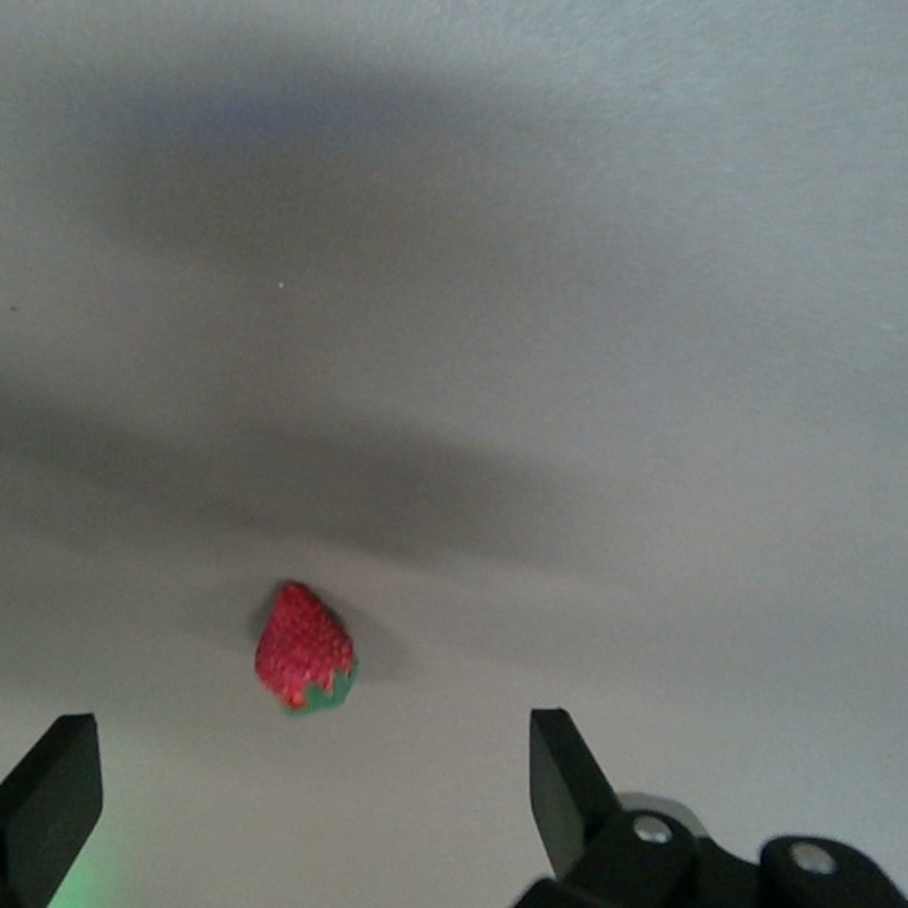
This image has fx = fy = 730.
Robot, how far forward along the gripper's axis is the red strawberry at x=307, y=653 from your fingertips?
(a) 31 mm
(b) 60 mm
b
